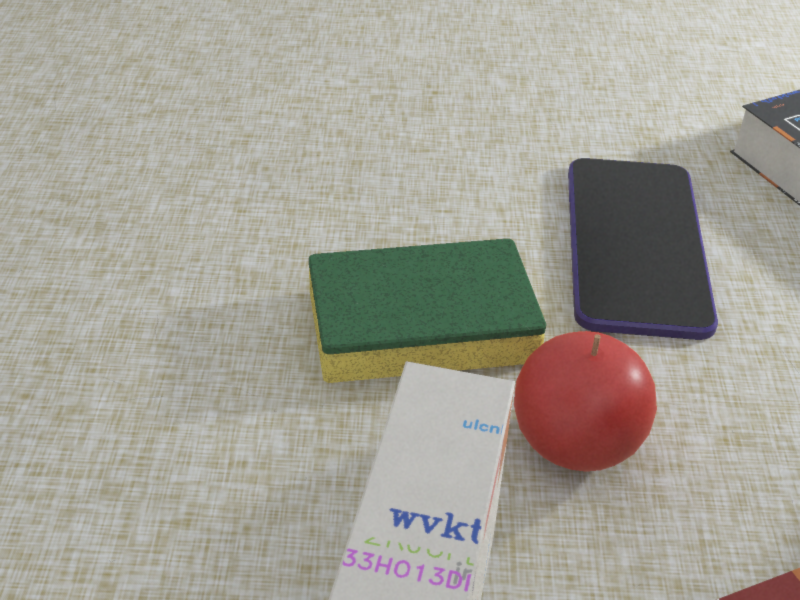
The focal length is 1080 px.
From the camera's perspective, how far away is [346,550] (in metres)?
0.332

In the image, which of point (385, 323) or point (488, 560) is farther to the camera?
point (385, 323)

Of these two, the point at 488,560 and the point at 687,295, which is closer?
the point at 488,560

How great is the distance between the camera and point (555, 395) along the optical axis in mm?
450

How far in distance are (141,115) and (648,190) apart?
12.59 inches

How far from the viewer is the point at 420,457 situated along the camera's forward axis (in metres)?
0.361

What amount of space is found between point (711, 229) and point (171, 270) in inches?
11.93

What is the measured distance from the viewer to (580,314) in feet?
1.801

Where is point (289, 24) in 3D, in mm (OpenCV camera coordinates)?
(-80, -201, 789)

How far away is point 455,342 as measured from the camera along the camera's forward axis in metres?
0.511

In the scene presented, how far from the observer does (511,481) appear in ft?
1.561

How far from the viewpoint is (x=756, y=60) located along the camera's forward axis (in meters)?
0.769

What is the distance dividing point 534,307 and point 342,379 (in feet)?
0.324

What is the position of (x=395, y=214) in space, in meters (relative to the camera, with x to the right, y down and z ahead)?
(-0.003, -0.049, 0.620)

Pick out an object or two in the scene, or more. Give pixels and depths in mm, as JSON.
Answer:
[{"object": "phone", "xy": [638, 251], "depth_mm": 587}]

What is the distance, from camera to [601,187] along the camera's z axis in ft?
2.072

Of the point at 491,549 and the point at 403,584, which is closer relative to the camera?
the point at 403,584

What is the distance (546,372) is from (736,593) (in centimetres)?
11.4
